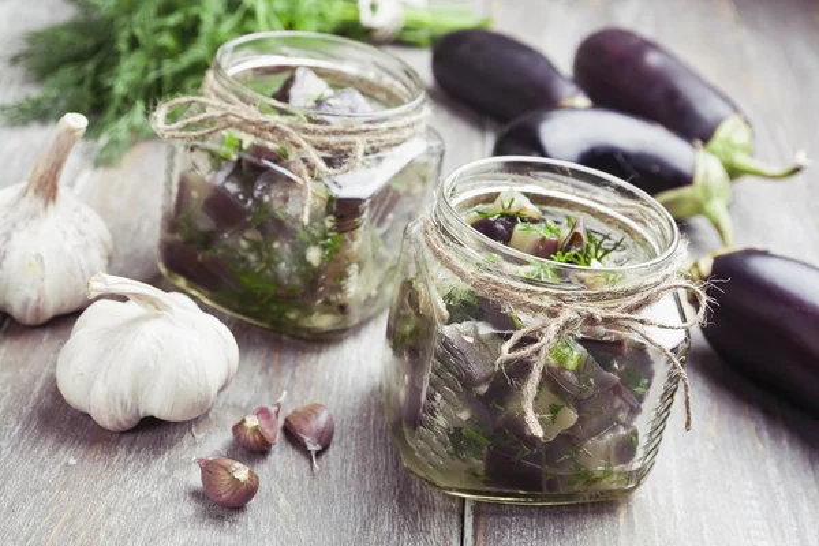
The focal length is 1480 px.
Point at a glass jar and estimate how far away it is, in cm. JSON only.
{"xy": [474, 332], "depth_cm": 43.2}
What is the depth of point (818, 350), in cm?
50.2
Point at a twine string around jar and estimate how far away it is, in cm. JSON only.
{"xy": [572, 311], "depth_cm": 42.4}
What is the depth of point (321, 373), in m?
0.507
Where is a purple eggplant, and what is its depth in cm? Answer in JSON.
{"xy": [628, 157], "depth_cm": 60.2}
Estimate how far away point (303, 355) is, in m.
0.514
